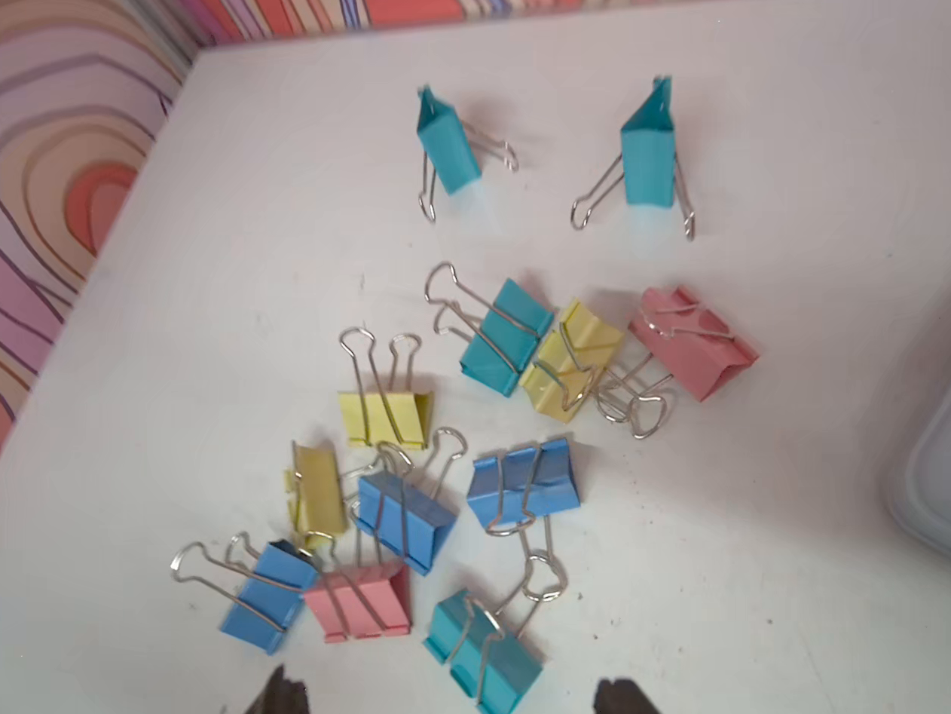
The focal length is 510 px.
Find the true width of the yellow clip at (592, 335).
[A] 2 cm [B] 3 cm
B
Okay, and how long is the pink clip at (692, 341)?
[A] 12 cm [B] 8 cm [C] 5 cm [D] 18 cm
C
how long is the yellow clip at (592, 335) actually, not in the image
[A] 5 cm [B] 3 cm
A
